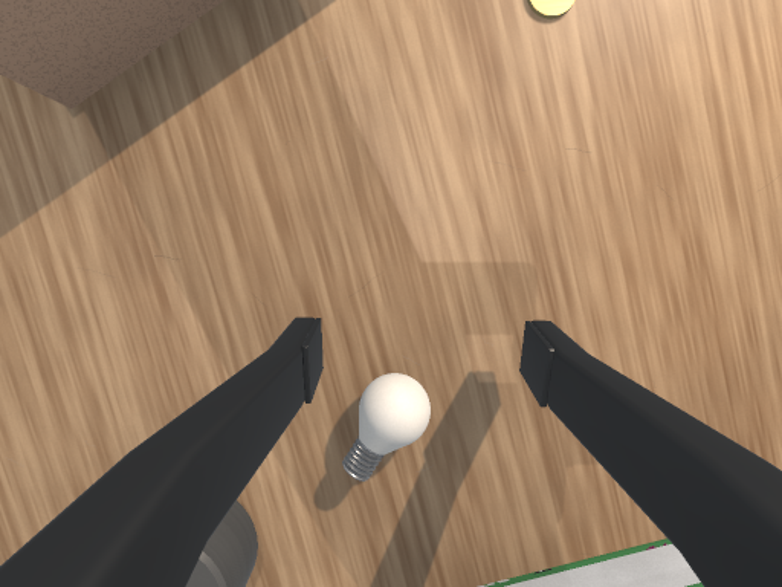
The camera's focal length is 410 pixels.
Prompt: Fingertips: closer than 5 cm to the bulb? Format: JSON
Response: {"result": true}

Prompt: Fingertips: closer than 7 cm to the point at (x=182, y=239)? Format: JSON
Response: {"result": false}

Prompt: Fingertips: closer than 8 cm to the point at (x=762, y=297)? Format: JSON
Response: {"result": false}

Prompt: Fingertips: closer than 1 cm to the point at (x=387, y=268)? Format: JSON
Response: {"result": false}

